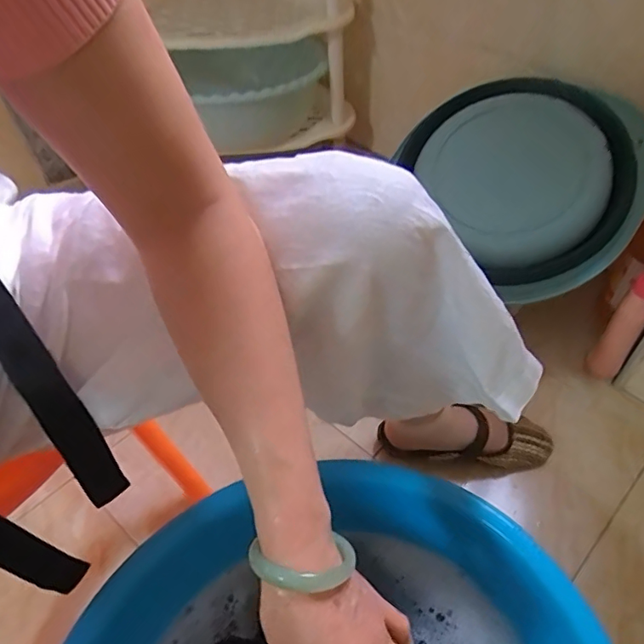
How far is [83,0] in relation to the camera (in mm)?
230

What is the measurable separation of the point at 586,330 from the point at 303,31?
75.9 cm

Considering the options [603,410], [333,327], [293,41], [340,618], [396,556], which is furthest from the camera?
[293,41]

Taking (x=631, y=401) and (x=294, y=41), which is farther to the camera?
(x=294, y=41)

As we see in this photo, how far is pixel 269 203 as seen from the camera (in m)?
0.357

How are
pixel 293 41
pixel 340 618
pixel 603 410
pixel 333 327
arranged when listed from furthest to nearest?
1. pixel 293 41
2. pixel 603 410
3. pixel 333 327
4. pixel 340 618

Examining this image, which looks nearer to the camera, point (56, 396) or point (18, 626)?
point (56, 396)

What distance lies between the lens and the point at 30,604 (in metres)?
0.647

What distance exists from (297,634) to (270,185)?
0.282 m

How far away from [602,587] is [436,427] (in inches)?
10.96

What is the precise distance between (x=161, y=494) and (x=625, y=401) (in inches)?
27.62

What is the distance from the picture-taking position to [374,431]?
755 millimetres

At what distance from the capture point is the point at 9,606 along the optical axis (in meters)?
0.641

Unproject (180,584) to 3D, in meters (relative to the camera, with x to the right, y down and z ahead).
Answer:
(-0.138, 0.257, 0.503)

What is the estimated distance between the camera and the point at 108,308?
15.77 inches

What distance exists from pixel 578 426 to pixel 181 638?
602mm

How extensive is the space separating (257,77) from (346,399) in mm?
989

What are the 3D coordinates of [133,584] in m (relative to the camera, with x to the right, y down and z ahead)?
(-0.181, 0.254, 0.500)

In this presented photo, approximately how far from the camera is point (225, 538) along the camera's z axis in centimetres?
51.6

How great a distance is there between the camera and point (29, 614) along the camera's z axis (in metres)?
0.640

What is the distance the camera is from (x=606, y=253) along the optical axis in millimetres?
704

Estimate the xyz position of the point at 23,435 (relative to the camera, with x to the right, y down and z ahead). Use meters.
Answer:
(-0.241, 0.094, 0.441)

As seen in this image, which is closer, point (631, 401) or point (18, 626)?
point (18, 626)
